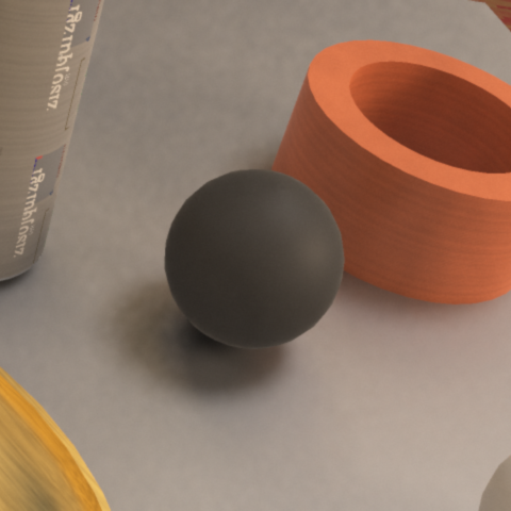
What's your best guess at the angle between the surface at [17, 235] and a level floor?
90 degrees
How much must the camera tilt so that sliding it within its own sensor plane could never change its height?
55 degrees
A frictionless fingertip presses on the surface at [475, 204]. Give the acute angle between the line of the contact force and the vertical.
90 degrees
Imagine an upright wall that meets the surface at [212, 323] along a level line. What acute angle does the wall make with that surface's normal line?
70 degrees
